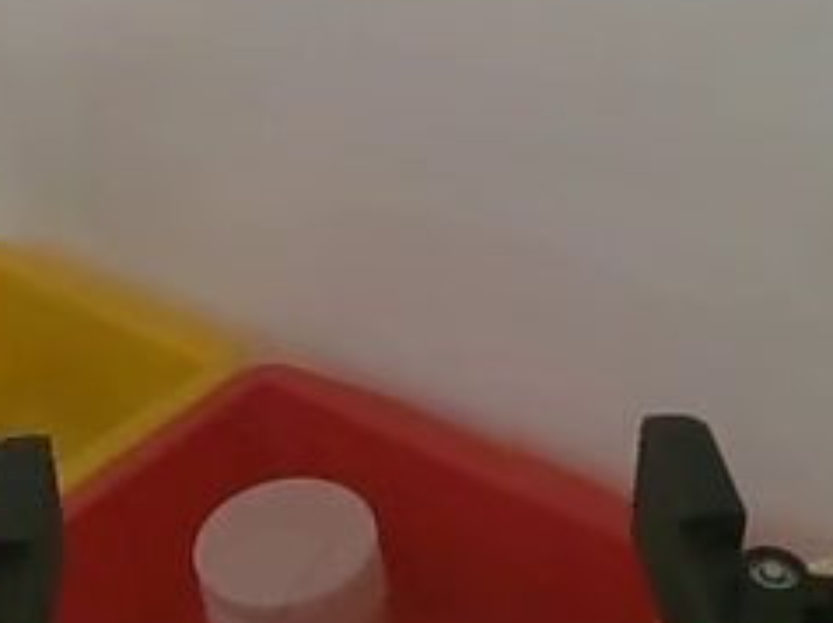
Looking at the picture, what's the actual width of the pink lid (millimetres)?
About 48 mm
